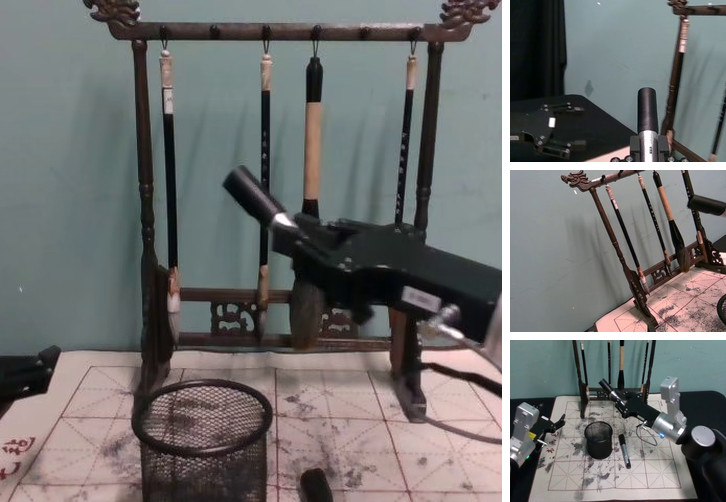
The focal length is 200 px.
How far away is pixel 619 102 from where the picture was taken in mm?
677

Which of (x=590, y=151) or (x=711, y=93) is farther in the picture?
(x=590, y=151)

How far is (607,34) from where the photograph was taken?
0.69m

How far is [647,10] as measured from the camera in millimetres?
535

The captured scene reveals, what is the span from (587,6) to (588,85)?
0.993ft

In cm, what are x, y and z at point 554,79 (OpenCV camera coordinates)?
(-28.9, -0.8, 95.9)

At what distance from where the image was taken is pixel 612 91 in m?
0.70

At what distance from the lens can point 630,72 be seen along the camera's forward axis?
616mm

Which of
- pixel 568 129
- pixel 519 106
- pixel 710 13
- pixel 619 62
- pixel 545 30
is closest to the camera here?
pixel 710 13

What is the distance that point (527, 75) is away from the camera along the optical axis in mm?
939

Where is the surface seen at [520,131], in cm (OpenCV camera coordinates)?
(-14.9, 7.8, 32.6)

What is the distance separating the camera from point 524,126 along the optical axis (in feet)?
1.10

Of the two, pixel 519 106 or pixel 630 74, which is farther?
pixel 519 106

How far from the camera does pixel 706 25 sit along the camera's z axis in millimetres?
395

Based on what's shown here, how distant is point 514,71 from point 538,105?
255 millimetres

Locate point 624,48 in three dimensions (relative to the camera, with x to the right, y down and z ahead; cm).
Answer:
(2.1, -10.2, 62.7)

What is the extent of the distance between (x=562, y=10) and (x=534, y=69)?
28.9 centimetres

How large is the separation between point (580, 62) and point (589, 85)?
0.11 m

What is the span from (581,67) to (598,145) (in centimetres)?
41.6

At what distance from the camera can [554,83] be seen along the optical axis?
0.96m

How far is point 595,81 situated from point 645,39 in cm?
30.8

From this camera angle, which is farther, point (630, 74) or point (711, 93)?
point (630, 74)

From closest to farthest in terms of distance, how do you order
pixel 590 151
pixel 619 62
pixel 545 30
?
1. pixel 590 151
2. pixel 619 62
3. pixel 545 30
